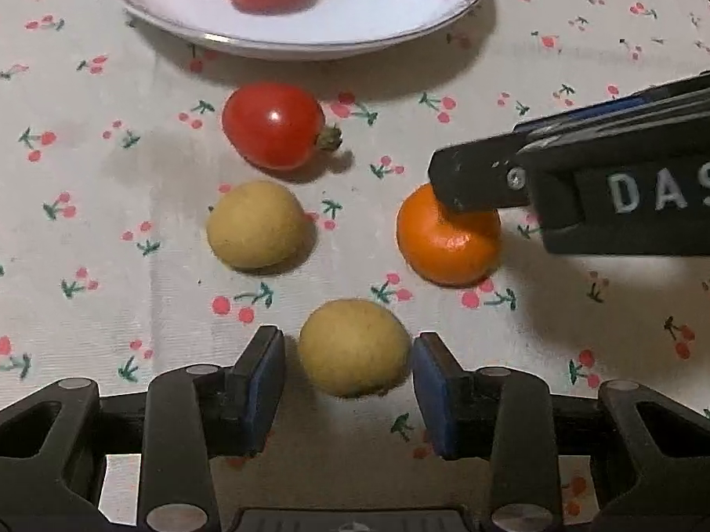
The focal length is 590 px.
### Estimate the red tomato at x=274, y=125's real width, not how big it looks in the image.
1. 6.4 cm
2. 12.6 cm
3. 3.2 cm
3. 3.2 cm

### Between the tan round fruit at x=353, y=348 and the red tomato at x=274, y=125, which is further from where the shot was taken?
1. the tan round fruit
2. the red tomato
2. the red tomato

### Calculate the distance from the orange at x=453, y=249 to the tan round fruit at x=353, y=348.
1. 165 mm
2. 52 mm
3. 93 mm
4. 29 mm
2. 52 mm

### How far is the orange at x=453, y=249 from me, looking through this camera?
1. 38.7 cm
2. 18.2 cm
2. 18.2 cm

